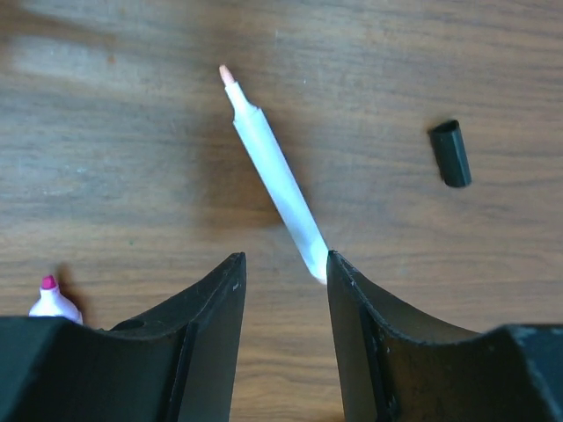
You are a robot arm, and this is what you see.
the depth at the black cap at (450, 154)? 157 millimetres, roughly.
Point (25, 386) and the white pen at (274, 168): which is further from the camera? The white pen at (274, 168) sits farther back.
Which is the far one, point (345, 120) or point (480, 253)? Probably point (480, 253).
